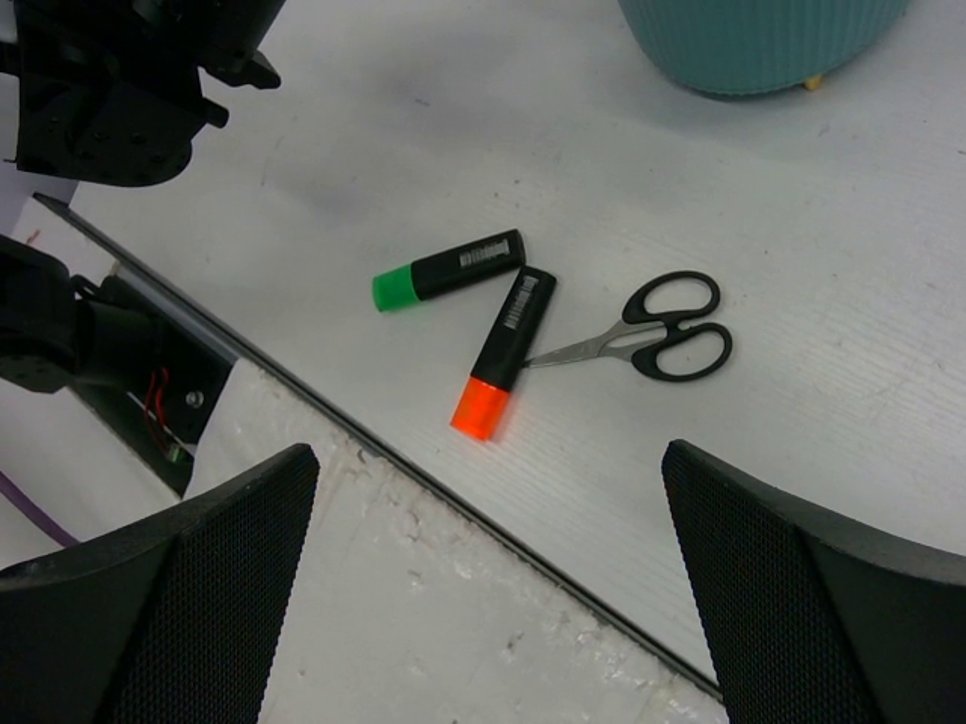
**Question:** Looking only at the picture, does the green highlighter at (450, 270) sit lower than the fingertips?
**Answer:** No.

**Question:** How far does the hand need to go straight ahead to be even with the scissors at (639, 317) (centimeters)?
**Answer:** The scissors at (639, 317) lies ahead of the gripper tips, along the gripper axis, by 14.4 centimeters.

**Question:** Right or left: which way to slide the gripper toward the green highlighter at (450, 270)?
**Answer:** In the photo, the green highlighter at (450, 270) is found to the left of the gripper.

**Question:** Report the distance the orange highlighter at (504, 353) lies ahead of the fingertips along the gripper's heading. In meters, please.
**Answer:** The orange highlighter at (504, 353) lies ahead of the gripper tips, along the gripper axis, by 0.145 meters.

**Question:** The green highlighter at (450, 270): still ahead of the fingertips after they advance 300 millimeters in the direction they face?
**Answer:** No.

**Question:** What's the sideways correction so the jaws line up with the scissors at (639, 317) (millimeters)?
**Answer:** The lateral shift required before the jaws line up with the scissors at (639, 317) is 78 millimeters right.

